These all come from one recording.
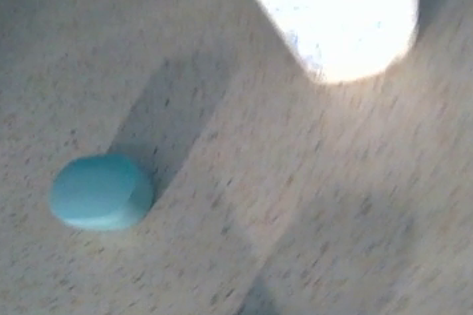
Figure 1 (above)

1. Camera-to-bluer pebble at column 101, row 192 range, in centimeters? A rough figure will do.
28
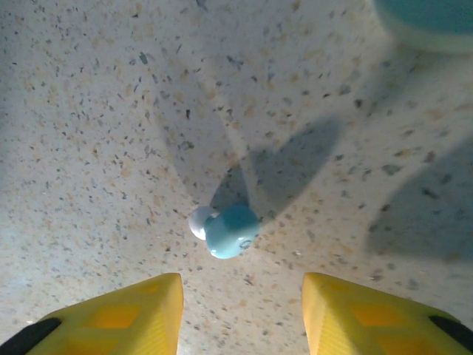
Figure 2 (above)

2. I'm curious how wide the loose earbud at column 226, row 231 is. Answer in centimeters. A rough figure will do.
2
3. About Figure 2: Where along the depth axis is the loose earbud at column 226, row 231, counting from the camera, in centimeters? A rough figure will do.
10
